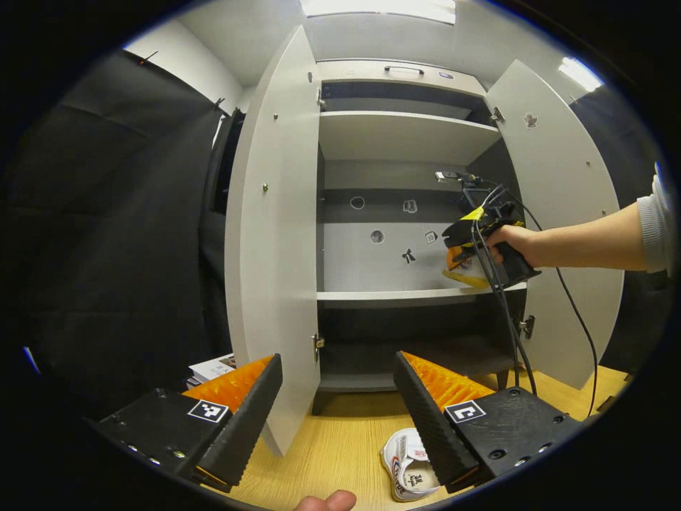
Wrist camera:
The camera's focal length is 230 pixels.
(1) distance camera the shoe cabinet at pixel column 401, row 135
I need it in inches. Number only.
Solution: 19.5
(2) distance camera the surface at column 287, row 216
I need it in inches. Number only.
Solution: 10.0
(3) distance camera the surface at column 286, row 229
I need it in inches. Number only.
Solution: 9.8
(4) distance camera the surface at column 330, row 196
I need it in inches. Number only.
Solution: 26.0
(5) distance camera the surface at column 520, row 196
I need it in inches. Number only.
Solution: 14.5
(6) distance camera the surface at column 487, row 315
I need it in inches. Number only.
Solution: 20.1
